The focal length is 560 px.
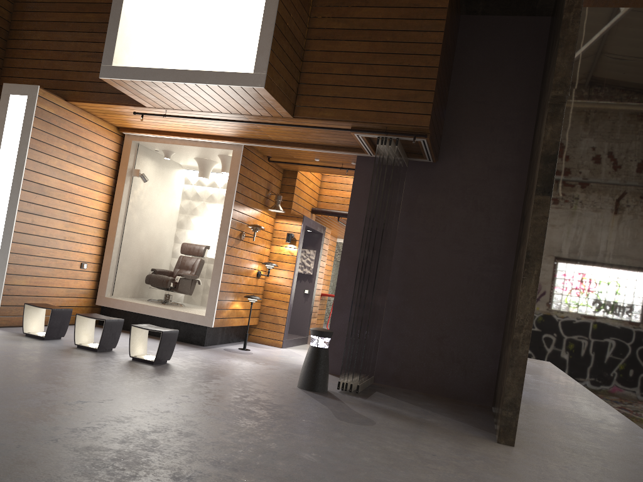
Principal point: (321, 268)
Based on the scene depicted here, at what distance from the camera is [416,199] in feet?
24.6

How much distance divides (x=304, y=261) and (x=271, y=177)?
7.00ft

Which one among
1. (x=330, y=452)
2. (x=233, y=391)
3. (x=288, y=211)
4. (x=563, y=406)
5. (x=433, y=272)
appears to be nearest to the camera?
(x=330, y=452)

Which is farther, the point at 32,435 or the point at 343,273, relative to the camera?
the point at 343,273

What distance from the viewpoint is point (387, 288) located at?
23.8 ft

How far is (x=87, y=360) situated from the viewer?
19.2 feet

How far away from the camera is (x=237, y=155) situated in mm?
8101

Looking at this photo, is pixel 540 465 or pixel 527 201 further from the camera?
pixel 527 201

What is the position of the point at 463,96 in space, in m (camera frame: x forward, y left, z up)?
(7.42, -1.89, 2.29)

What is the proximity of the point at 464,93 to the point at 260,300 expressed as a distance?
4.68 metres

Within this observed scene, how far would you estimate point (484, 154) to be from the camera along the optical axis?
728cm

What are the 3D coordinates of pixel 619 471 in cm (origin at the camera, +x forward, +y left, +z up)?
(482, -258, -175)

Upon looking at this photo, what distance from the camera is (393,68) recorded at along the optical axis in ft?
20.5

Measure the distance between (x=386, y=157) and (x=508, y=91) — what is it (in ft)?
6.73

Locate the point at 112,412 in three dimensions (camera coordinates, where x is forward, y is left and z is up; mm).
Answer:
(4120, 1547, -1062)

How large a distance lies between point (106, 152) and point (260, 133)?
256cm

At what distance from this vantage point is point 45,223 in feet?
24.3

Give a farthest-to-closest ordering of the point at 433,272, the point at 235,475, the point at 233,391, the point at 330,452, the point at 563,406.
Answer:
the point at 563,406 → the point at 433,272 → the point at 233,391 → the point at 330,452 → the point at 235,475

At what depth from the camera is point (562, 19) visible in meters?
5.08

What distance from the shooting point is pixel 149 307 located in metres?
8.31

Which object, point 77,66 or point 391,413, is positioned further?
point 77,66

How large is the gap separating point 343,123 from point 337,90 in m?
0.39

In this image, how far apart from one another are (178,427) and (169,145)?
222 inches
